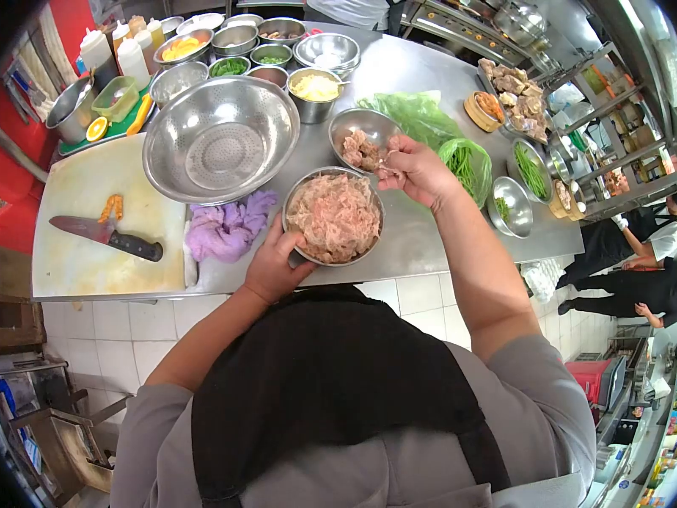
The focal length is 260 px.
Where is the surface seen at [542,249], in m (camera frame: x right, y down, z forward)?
(0.982, -0.029, 0.970)

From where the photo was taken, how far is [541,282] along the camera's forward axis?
1143 mm

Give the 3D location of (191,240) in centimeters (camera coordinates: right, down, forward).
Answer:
(-24.4, -2.3, 38.1)

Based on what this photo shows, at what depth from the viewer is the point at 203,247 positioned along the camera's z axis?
0.411 meters

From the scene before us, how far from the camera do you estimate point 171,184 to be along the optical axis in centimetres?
34.9

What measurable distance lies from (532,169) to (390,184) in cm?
61.9

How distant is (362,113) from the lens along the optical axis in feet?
1.543

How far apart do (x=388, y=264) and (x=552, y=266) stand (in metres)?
1.378

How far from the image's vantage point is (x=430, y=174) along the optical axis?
0.331m

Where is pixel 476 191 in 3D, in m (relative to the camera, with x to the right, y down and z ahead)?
(0.358, -0.167, 0.598)

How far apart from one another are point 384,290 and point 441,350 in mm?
1144

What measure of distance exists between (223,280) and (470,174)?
24.76 inches

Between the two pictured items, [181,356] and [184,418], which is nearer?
[184,418]

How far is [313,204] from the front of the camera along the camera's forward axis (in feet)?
1.357

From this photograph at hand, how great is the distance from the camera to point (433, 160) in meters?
0.335

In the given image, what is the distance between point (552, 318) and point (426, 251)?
2.100 meters

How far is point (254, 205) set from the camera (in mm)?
453

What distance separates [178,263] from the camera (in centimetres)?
39.2

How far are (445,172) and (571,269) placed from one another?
1748 millimetres
